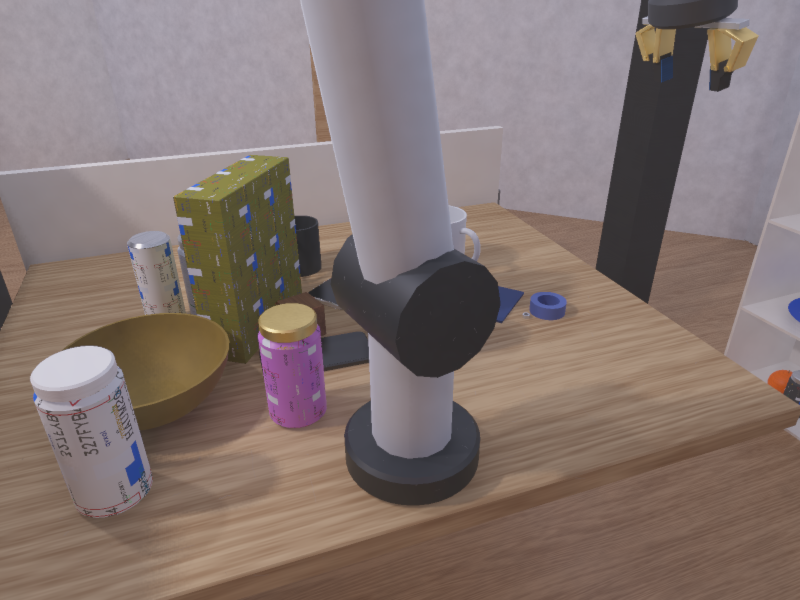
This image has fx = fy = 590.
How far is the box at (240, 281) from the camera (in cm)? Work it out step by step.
True size ≈ 24.6 cm
Edge pixels: (229, 166), (249, 359)
Size in the image = √((249 - 229)² + (359 - 166)²) = 194 px
Distance = focal length · true size / size in the image = 590 · 24.6 / 194 = 74.8 cm
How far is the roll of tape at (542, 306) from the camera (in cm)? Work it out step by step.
True size ≈ 4.9 cm
Edge pixels: (530, 306), (565, 306)
Size in the image = 565 - 530 = 35 px
Distance = focal length · true size / size in the image = 590 · 4.9 / 35 = 82.6 cm
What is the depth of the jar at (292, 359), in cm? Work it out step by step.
True size ≈ 13.4 cm
Edge pixels: (284, 304), (302, 426)
Size in the image = √((302 - 284)² + (426 - 304)²) = 123 px
Distance = focal length · true size / size in the image = 590 · 13.4 / 123 = 64.3 cm
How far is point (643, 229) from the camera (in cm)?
181.6
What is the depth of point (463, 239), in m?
0.950
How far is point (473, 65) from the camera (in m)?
2.809
